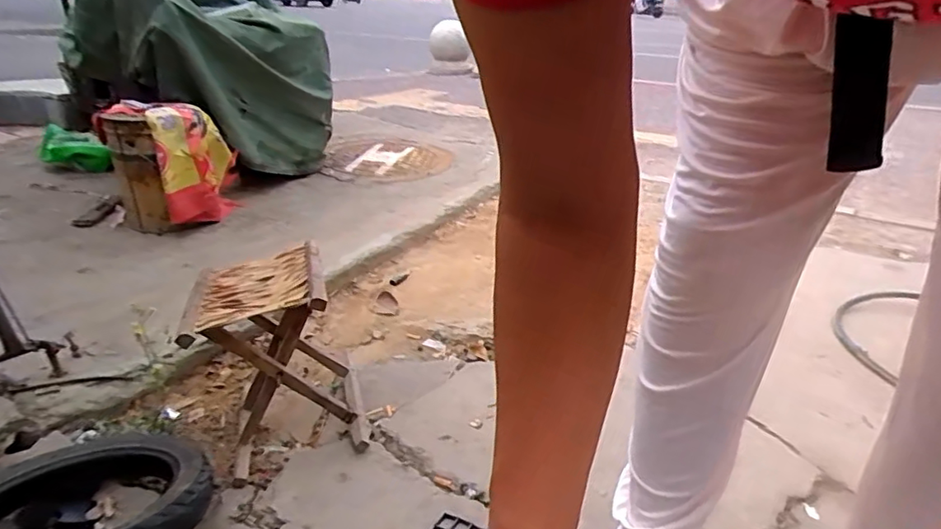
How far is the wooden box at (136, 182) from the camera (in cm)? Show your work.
Edges: (126, 119), (153, 234)
Physical size ≈ 33.1 cm
Apparent size = √((153 − 126)² + (234 − 119)²) = 118 px
Focal length ≈ 560 px
Distance from the camera = focal length × physical size ÷ apparent size = 560 × 33.1 ÷ 118 = 157.1 cm
